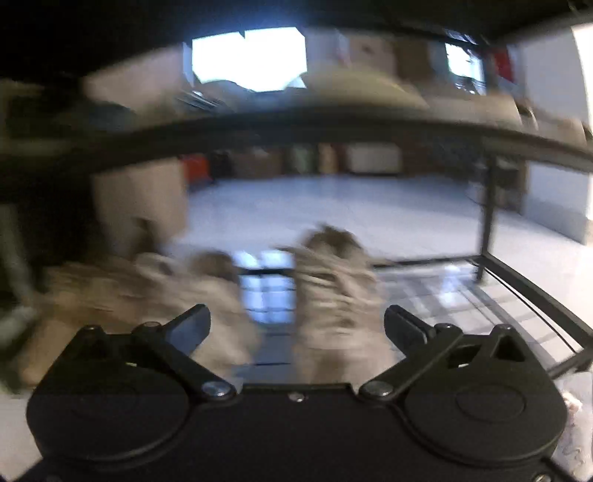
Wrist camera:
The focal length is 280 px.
The distance between the lens and point (70, 259) is 15.3 inches.
Point (461, 243) is at a depth of 25.8 inches.
In the depth comparison of point (376, 220) and point (72, 233), the closer one is point (72, 233).
The segment joining point (72, 189) and point (376, 220) has a length of 34.4 inches.
The difference in camera distance, point (396, 171) minus point (426, 418), is 88.0 inches.
The depth of point (72, 189) is 14.2 inches.
From point (426, 418) to point (396, 171) it is 97.9 inches.
